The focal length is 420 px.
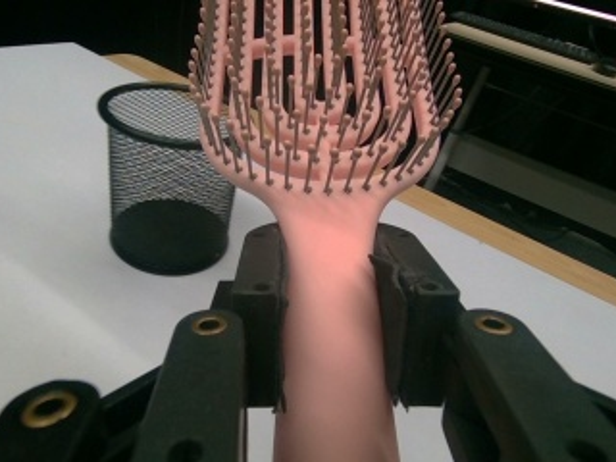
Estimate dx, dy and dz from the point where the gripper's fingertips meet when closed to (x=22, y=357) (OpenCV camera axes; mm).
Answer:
(-147, 56, 89)

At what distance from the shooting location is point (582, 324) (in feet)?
1.10

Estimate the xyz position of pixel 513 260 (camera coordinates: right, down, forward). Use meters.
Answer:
(0.188, 0.027, 0.390)

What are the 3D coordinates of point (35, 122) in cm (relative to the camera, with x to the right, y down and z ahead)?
(-25.7, -10.3, 38.2)

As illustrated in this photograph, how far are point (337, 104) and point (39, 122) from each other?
398 millimetres

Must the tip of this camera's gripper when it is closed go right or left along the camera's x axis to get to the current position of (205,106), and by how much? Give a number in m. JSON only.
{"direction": "left", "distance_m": 0.027}

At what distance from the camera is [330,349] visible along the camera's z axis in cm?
8.2

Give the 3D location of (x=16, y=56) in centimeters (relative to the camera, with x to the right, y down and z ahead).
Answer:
(-35.2, -21.1, 48.8)

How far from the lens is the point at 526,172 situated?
61.76 inches

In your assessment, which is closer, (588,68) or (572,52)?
(588,68)

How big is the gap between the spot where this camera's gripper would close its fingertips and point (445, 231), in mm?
320

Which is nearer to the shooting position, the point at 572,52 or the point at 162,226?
the point at 162,226

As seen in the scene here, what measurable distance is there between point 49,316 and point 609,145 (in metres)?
1.75

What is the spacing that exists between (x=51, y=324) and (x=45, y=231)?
8.3cm

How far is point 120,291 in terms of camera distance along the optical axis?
0.25m

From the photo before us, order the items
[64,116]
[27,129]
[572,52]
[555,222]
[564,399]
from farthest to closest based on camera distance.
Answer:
[555,222] → [572,52] → [64,116] → [27,129] → [564,399]

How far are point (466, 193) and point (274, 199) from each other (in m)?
2.06

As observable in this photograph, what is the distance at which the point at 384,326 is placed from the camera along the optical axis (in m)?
0.08

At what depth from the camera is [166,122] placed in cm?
26.4

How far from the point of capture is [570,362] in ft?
0.97

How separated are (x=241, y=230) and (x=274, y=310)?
26.1cm

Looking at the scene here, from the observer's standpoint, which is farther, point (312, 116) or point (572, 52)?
point (572, 52)

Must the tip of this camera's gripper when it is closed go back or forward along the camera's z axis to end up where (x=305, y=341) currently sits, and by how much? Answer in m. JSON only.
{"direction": "back", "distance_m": 0.030}

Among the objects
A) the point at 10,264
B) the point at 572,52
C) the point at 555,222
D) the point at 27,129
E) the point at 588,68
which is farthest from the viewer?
the point at 555,222

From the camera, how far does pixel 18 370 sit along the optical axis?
19.5cm

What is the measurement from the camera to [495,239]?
451mm
